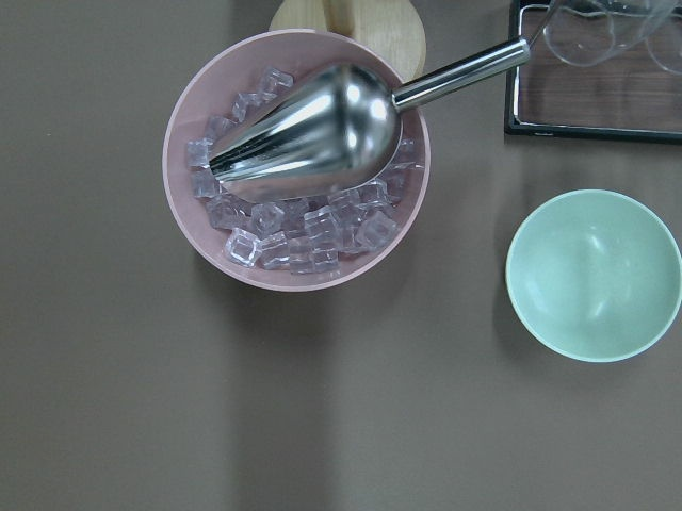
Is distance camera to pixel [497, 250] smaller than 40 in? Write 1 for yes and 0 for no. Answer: 1
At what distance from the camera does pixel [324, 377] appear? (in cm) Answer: 44.3 cm
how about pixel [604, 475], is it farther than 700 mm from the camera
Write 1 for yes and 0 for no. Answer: 0
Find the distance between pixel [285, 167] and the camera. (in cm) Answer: 36.4 cm
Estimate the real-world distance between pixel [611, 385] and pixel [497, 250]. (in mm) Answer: 152 mm
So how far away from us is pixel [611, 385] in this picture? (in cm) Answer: 42.9 cm
